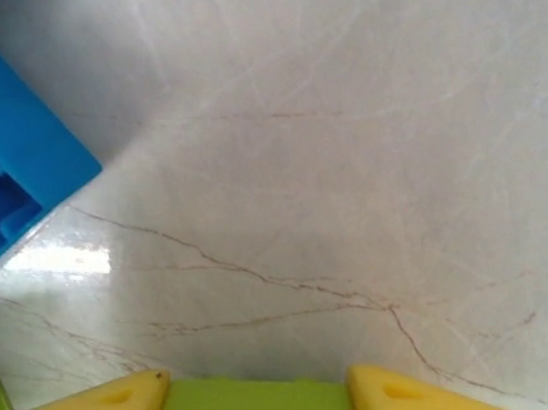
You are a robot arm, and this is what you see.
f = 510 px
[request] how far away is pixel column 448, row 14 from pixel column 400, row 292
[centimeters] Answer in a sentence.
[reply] The actual distance between pixel column 400, row 292 and pixel column 448, row 14 is close to 4.5 centimetres.
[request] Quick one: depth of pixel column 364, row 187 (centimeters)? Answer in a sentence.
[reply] The estimated depth of pixel column 364, row 187 from the camera is 8.2 centimetres.
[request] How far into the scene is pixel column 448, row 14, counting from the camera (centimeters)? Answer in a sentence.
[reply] In this image, the depth of pixel column 448, row 14 is roughly 7.4 centimetres.
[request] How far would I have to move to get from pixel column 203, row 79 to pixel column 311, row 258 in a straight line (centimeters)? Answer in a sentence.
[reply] A string stretched from pixel column 203, row 79 to pixel column 311, row 258 would measure 3.5 centimetres.
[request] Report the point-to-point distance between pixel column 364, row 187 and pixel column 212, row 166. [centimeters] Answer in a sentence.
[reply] Taking depth into account, pixel column 364, row 187 and pixel column 212, row 166 are 2.5 centimetres apart.
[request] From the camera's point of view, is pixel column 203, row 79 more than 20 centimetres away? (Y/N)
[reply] N.
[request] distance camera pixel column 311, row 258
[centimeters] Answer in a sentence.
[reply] Measured from the camera, pixel column 311, row 258 is 8.7 centimetres away.
